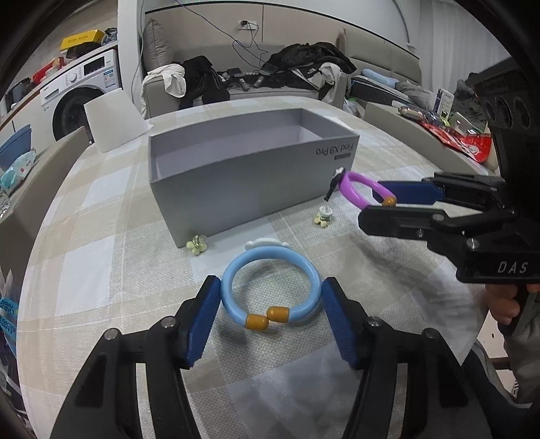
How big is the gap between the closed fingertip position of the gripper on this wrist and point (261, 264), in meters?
0.02

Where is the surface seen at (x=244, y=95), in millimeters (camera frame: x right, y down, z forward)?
(-144, -775, 1008)

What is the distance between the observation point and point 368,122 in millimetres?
443

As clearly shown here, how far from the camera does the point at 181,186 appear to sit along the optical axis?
0.397 ft

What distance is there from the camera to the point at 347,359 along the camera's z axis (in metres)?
0.07

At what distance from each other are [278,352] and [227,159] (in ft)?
0.40

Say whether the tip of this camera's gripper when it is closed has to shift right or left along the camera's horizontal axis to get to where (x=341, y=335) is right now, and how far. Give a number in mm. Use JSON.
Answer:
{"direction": "right", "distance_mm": 32}

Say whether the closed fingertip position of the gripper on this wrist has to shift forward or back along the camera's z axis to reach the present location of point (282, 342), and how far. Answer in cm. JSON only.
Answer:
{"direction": "back", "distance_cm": 2.0}

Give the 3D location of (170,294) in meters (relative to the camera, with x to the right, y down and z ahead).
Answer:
(-0.069, 0.044, 0.127)

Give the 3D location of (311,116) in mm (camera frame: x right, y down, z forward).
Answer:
(48, -135, 216)

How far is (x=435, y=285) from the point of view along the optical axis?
0.436ft

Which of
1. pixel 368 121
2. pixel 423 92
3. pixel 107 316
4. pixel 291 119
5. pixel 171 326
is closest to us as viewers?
pixel 171 326

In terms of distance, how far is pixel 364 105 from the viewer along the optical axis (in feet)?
5.31

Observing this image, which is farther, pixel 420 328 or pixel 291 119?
pixel 291 119

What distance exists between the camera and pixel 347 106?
53.54 inches

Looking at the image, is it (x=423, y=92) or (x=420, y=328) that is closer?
(x=420, y=328)

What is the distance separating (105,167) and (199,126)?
21.7 centimetres

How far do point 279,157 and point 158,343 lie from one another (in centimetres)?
13.5

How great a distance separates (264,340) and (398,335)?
7.5cm

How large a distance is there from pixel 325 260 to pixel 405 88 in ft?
7.11

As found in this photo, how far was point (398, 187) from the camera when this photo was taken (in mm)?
137

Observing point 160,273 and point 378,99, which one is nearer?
point 160,273

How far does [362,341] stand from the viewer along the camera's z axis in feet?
0.22

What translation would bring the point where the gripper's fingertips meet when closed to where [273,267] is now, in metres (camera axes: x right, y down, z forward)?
(0.003, -0.008, 0.016)

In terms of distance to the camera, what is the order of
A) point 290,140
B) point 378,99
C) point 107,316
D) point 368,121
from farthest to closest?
point 378,99, point 368,121, point 290,140, point 107,316

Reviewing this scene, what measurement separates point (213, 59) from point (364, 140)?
4.979 ft

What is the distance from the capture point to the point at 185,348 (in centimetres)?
6.4
